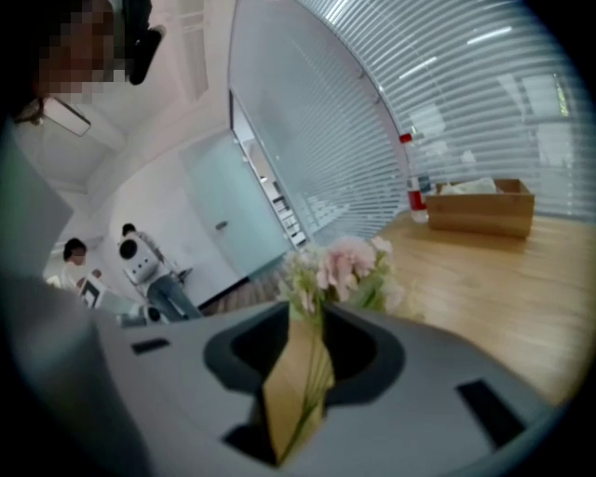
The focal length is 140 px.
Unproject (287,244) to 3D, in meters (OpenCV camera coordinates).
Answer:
(-0.221, 0.172, 2.278)

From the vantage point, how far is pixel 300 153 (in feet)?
2.48

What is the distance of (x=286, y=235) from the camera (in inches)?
88.47

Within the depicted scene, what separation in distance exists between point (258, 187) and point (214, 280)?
1618 millimetres

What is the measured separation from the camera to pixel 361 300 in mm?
144

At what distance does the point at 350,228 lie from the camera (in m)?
0.75

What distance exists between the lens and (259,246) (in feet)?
6.92

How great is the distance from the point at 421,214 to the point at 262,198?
2.03 metres

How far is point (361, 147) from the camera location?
1.423 ft

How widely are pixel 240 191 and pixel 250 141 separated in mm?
981

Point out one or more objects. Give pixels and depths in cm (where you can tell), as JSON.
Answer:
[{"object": "stems", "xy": [311, 390]}, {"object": "blooms", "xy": [345, 265], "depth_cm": 14.4}]

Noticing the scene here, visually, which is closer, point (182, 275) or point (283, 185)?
point (283, 185)

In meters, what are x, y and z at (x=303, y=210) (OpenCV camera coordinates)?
(0.020, -0.199, 1.149)

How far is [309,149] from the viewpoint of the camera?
26.51 inches

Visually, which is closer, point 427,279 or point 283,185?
point 427,279

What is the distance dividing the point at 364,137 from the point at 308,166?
0.41 meters

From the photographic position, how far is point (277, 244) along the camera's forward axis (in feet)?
7.25

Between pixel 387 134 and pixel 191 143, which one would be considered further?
pixel 191 143
